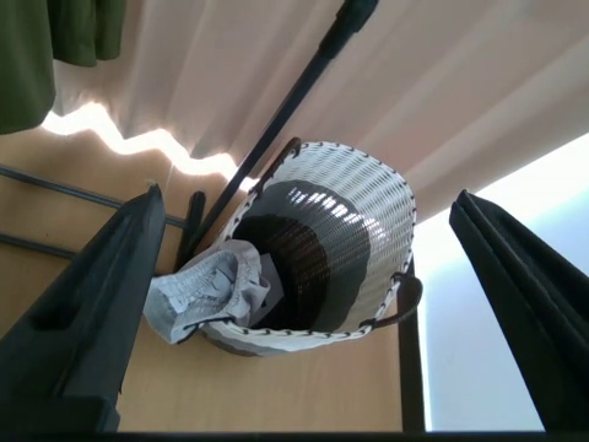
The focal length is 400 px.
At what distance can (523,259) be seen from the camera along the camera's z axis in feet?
0.499

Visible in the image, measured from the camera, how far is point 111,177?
96.5cm

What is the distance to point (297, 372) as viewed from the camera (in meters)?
1.054

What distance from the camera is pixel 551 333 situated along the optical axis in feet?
0.423

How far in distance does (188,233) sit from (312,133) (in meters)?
0.402

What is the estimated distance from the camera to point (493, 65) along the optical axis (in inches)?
30.39

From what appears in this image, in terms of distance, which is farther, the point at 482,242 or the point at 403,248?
the point at 403,248

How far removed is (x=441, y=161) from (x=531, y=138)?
20.5 cm

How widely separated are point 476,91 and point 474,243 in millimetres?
773

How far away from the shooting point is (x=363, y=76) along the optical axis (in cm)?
80.8

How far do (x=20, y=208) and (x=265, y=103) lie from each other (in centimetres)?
58.6

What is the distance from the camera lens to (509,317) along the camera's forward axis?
152 millimetres

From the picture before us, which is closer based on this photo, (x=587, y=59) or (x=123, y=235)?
(x=123, y=235)

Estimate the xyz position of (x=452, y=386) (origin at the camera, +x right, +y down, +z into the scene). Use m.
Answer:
(0.413, 0.434, 1.046)

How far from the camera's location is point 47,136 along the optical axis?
919mm

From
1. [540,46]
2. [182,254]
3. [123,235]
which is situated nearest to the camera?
[123,235]

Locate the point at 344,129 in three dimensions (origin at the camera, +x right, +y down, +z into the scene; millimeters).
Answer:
(117, -215, 943)

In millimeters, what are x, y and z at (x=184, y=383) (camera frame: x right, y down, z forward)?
(-254, 377, 905)

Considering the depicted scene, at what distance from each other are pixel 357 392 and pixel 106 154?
0.931 meters

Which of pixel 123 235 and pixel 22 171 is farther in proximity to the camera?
pixel 22 171

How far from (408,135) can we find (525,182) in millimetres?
330

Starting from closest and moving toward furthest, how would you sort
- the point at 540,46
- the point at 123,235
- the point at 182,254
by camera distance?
the point at 123,235, the point at 540,46, the point at 182,254

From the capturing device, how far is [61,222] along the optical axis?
0.880m
